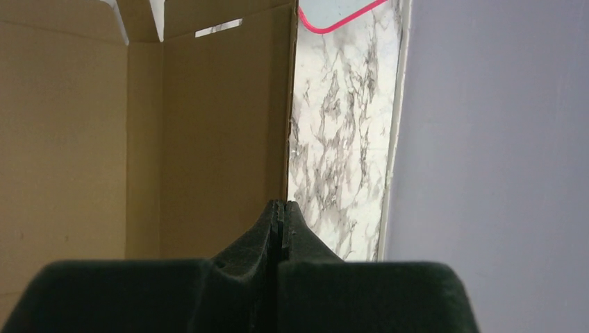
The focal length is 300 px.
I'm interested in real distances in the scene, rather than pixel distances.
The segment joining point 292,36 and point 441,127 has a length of 45 centimetres.
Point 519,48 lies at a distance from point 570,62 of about 7 centimetres.
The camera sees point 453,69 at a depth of 51 centimetres.
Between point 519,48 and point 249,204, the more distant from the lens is point 519,48.
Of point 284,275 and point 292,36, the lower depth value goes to point 284,275.
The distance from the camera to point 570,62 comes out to 39 centimetres.
